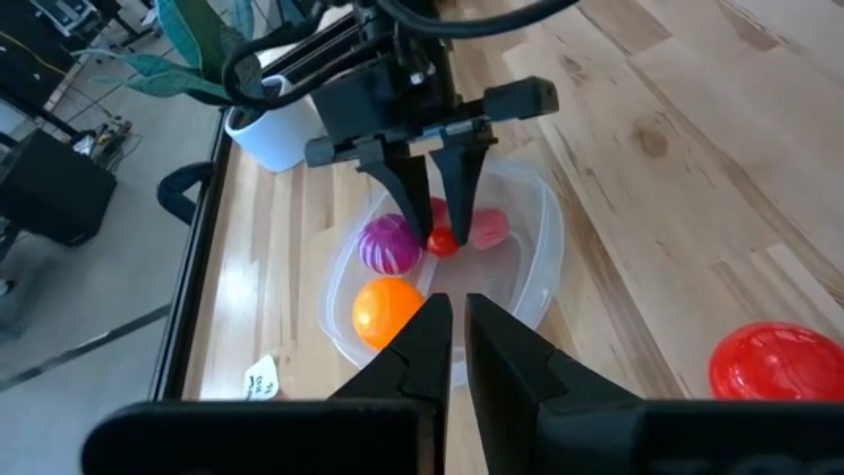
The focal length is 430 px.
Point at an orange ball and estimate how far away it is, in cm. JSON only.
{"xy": [388, 302], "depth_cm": 29.8}
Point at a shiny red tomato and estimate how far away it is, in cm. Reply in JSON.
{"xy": [443, 246], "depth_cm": 31.5}
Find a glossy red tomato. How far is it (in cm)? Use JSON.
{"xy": [778, 362], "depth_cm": 18.6}
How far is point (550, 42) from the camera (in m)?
0.422
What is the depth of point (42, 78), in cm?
349.3
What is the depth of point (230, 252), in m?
0.487
